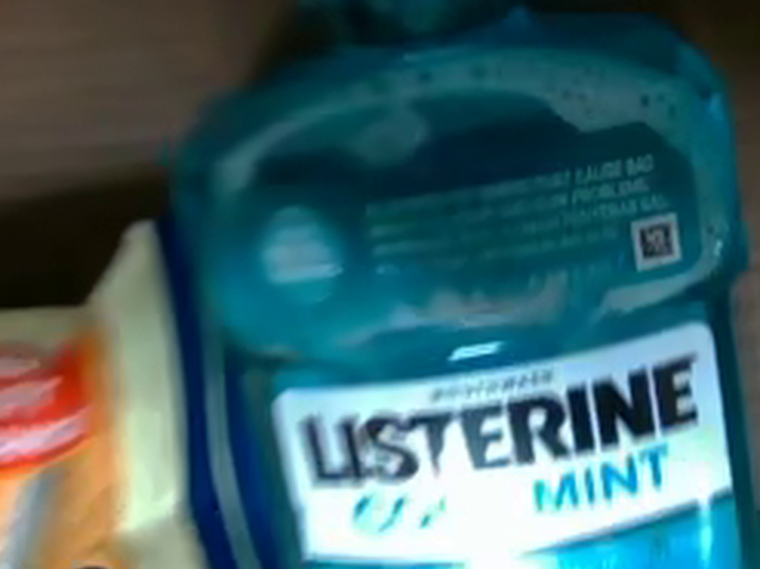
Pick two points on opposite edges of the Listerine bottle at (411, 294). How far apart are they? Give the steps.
Physical size ~ 6.8 cm
Endpoints: (209, 322), (742, 249)
Apparent size = sqrt((742 - 209)**2 + (322 - 249)**2) = 538 px
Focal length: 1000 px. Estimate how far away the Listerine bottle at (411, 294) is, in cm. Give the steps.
Distance = focal length * physical size / apparent size = 1000 * 6.8 / 538 = 12.6 cm
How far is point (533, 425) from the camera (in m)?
0.124
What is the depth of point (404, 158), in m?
0.116
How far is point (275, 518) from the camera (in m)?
0.134
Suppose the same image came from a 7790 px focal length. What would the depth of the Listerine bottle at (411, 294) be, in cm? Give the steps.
Distance = focal length * physical size / apparent size = 7790 * 6.8 / 538 = 98.5 cm
